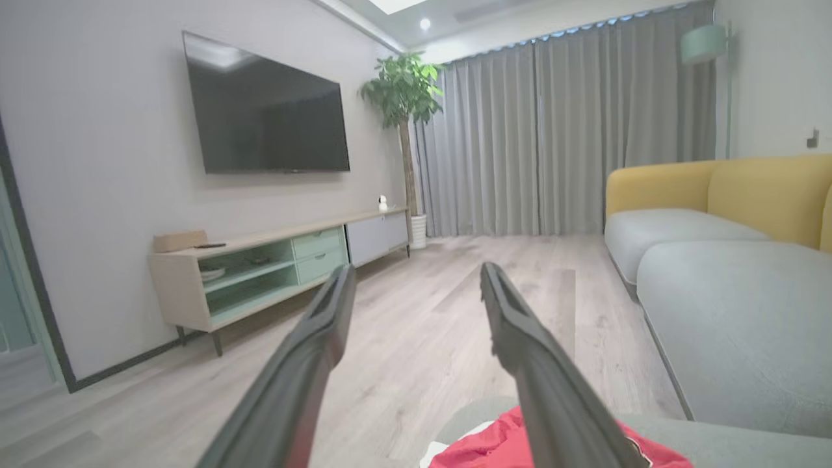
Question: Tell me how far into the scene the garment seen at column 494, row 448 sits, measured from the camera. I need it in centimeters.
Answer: 31.4 cm, roughly.

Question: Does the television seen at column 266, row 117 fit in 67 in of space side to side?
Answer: Yes.

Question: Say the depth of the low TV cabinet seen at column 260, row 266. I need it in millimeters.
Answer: The camera is 1789 mm from the low TV cabinet seen at column 260, row 266.

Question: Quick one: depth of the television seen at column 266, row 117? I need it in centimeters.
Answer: Maybe 197.1 cm.

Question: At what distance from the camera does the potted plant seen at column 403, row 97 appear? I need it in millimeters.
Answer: Roughly 3044 mm from the viewpoint.

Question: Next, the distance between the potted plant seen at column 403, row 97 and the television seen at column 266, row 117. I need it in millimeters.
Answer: About 1485 mm.

